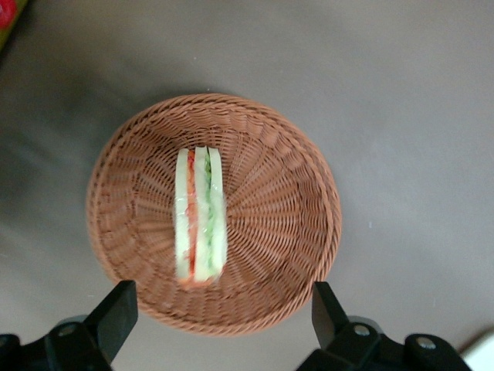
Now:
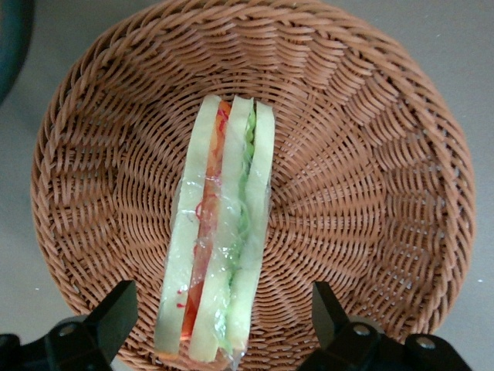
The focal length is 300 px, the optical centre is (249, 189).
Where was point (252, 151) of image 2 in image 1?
[210, 176]
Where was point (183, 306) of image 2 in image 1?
[188, 257]
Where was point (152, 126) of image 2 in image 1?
[151, 172]
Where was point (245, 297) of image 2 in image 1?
[218, 249]
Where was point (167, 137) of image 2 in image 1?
[161, 177]
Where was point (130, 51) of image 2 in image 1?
[134, 135]
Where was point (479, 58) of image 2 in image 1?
[327, 99]
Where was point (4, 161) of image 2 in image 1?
[58, 212]
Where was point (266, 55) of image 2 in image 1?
[208, 121]
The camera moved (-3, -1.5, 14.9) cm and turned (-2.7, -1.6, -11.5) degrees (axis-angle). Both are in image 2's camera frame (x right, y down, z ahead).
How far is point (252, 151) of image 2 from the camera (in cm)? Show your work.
In image 1: (210, 176)
Lens distortion: small
With the camera's turn undone = (210, 176) rotated by (2.7, 1.6, 11.5) degrees = (223, 155)
Disparity in x = 223 - 252 = -29 px
Pixels from centre = 223 - 249 = -26 px
Depth = (focal length * move right - pixels from centre * move ahead) / disparity = (300 * (-3) - (-26) * 14.9) / (-29) = (-900 - (-387.4)) / (-29) = -512.6 / (-29) = 17.7 cm
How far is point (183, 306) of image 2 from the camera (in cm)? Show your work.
In image 1: (188, 257)
Lens distortion: small
With the camera's turn undone = (188, 257) rotated by (2.7, 1.6, 11.5) degrees = (186, 230)
Disparity in y = 230 - 306 = -76 px
Pixels from centre = 230 - 189 = 41 px
Depth = (focal length * move down - pixels from centre * move ahead) / disparity = (300 * (-1.5) - 41 * 14.9) / (-76) = (-450 - 610.9) / (-76) = -1060.9 / (-76) = 14.0 cm
